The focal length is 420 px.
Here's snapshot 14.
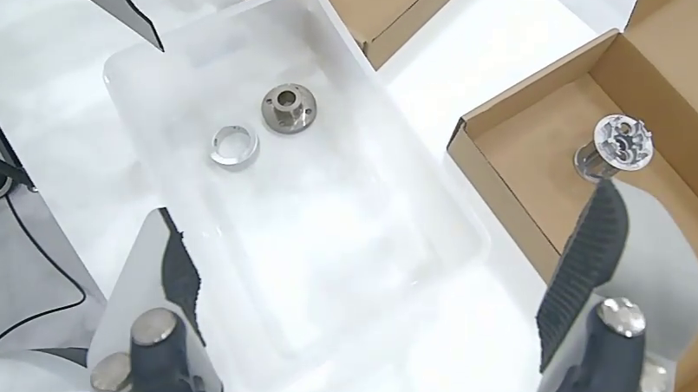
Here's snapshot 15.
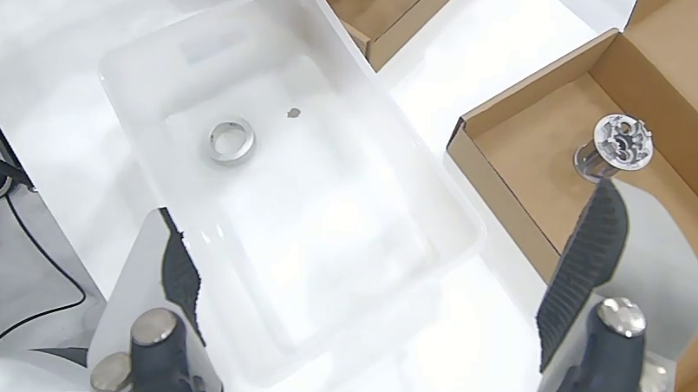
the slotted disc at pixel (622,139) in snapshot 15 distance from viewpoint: 392 mm.
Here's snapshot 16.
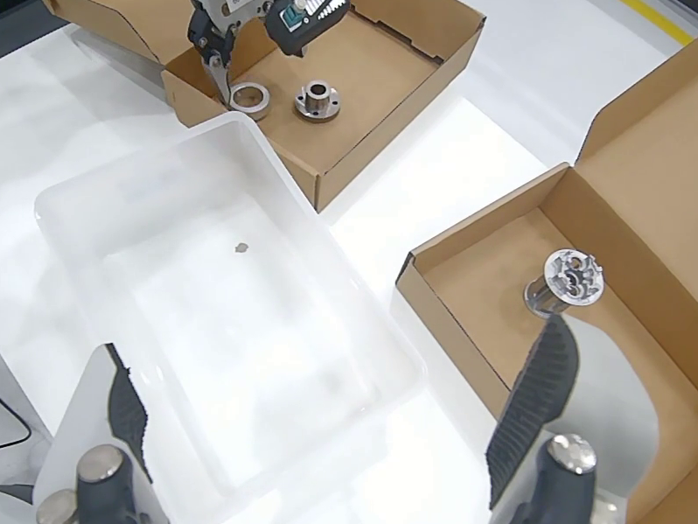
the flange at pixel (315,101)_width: 49 mm.
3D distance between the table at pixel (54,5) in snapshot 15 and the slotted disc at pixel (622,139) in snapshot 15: 638 mm.
